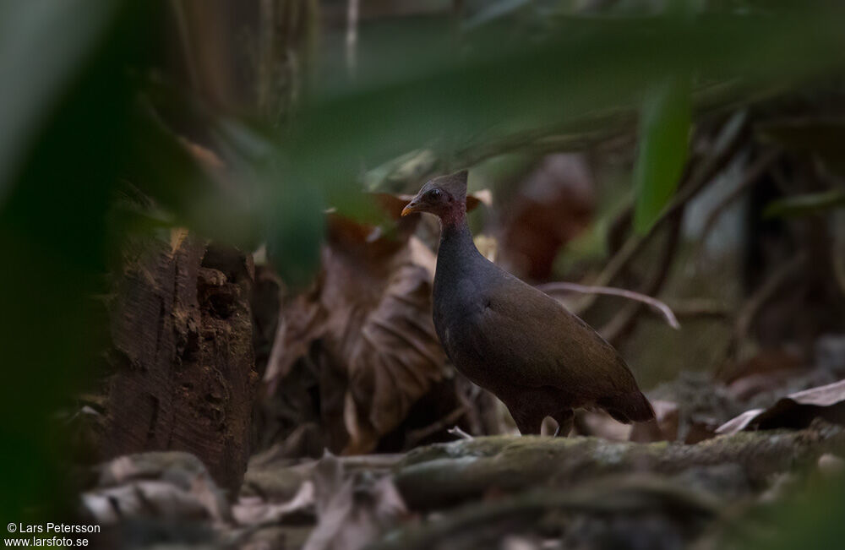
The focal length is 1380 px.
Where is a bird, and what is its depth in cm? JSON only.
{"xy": [518, 329], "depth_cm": 151.4}
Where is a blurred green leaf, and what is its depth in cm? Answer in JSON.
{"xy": [661, 149], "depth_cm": 107.3}
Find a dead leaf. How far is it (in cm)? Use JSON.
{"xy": [364, 332], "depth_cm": 187.3}
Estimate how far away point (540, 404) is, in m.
1.559
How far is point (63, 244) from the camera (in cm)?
75.3
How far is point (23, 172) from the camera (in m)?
0.746
